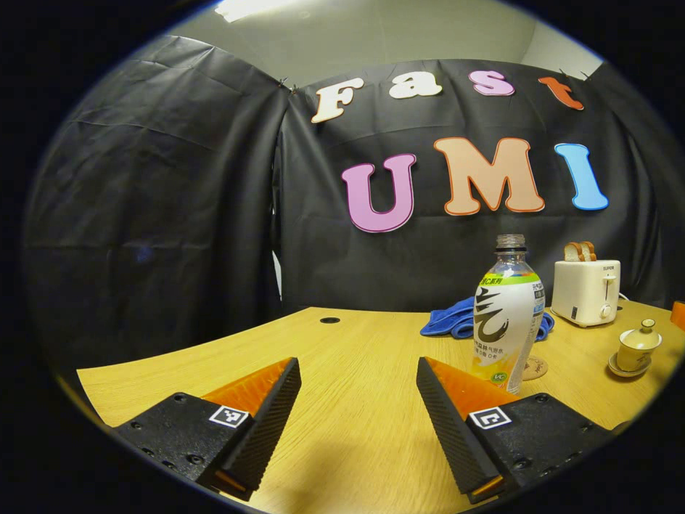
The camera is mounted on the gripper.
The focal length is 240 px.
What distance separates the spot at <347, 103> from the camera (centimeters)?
91.4 centimeters
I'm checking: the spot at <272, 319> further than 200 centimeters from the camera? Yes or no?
No
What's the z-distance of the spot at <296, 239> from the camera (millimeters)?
898 millimeters
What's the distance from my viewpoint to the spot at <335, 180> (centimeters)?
93.6 centimeters
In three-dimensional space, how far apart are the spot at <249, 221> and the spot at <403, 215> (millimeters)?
575 millimeters
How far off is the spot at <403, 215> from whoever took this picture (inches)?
31.4 inches
